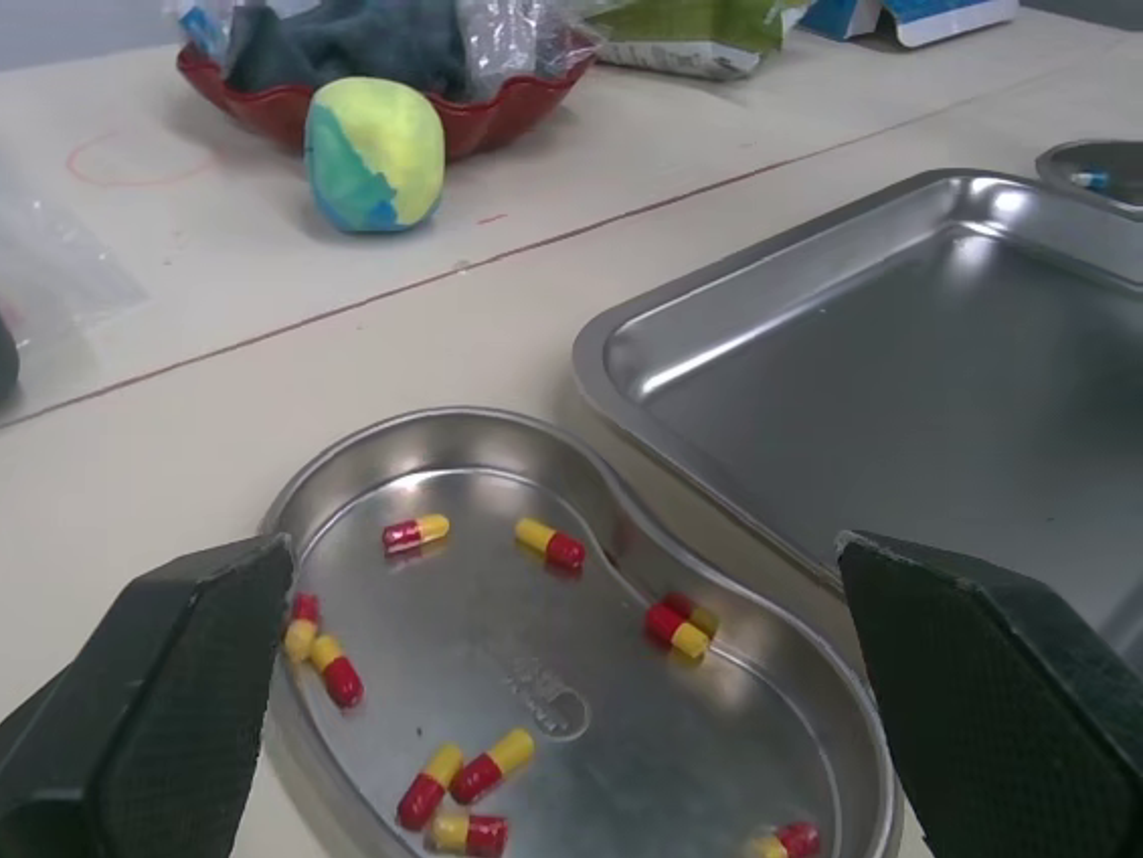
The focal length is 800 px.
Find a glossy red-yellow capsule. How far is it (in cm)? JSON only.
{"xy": [344, 687], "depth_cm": 19.9}
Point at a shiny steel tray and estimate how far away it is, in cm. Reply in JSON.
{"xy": [664, 759], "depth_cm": 19.1}
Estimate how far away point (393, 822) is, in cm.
17.8
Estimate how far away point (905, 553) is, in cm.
8.7
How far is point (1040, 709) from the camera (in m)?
0.06
